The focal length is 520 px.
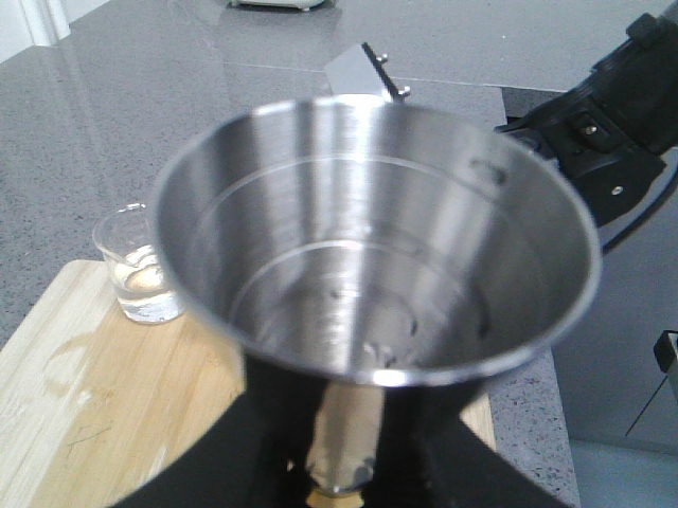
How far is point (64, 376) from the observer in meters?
0.293

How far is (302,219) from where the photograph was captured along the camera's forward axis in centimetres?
10.7

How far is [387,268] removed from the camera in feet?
0.378

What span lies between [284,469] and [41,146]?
21.14 inches

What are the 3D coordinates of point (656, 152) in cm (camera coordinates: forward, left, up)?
(28.1, -16.8, 4.3)

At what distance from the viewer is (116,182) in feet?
1.551

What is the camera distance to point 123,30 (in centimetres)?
77.8

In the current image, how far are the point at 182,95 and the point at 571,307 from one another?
61.2cm

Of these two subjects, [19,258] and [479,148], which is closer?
[479,148]

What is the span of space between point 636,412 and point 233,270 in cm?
119.5

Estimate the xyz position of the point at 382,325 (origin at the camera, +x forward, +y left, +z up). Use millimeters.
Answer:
(120, -10, -21)

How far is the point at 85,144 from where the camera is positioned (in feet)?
1.715

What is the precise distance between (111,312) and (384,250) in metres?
0.268

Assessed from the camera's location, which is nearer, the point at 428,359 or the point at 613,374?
the point at 428,359

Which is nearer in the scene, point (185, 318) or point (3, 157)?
point (185, 318)

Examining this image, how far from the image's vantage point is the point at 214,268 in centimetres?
9.1

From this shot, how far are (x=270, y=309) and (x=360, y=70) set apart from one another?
166 millimetres

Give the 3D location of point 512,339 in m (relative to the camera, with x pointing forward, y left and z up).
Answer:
(0.088, -0.029, -0.018)

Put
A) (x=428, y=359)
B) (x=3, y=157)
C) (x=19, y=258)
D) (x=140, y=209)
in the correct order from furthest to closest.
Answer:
(x=3, y=157)
(x=19, y=258)
(x=140, y=209)
(x=428, y=359)

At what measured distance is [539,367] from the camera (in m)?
0.329

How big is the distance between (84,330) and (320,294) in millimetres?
254

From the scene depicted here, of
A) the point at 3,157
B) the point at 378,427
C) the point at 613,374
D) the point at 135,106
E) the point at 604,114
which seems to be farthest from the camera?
the point at 613,374

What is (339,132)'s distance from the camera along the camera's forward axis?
0.325ft
